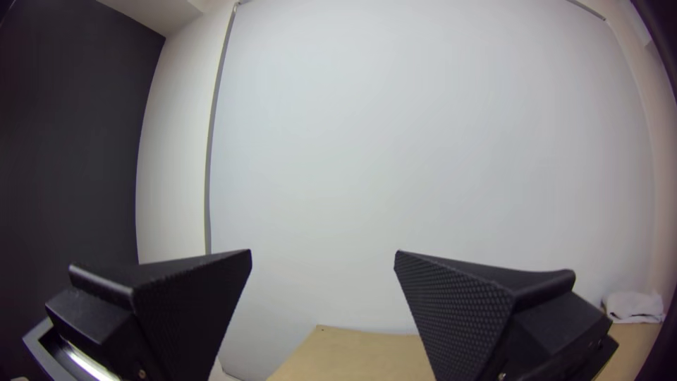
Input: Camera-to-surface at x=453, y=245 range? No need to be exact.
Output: 52 cm
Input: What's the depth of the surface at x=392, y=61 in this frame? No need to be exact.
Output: 60 cm
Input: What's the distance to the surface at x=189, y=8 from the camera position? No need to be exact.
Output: 82 cm
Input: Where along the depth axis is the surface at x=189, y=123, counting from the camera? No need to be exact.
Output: 84 cm
